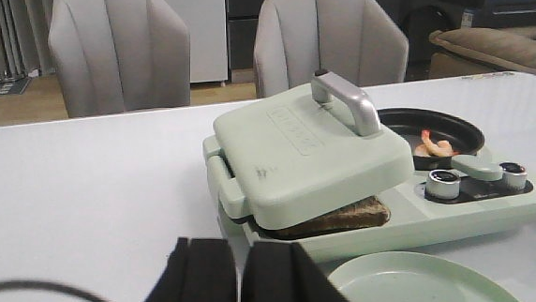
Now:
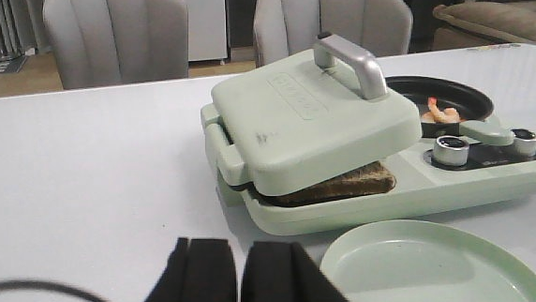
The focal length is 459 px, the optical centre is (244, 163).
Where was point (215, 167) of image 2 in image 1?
[216, 198]
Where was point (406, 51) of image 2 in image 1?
[402, 77]
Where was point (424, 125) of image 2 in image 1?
[417, 159]
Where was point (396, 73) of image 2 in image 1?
[392, 104]
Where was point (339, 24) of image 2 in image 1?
[337, 51]
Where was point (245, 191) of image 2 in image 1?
[246, 224]
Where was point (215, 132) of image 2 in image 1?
[216, 165]
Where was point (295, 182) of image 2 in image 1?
[294, 216]
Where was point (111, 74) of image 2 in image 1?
[115, 98]
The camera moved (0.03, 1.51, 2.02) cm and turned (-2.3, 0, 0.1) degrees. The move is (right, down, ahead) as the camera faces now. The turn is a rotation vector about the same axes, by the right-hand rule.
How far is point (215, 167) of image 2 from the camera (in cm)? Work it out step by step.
Same point in image 1: (216, 198)
Lens distortion: small
Corrected for the turn = (216, 198) rotated by (2.3, 0, -0.1) degrees = (216, 180)
Shift in y = 180 - 167 = 13 px
Pixels from centre = 180 - 163 = 17 px
Depth = (focal length * move down - pixels from centre * move ahead) / shift = (459 * 1.51 - 17 * 2.02) / 13 = (693.09 - 34.34) / 13 = 658.75 / 13 = 50.7 cm
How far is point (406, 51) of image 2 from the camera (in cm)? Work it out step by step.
Same point in image 1: (402, 77)
Lens distortion: small
Corrected for the turn = (402, 77) rotated by (2.3, 0, -0.1) degrees = (403, 57)
Shift in y = 57 - 51 = 6 px, too small to triangulate
Estimated depth: about 137.1 cm
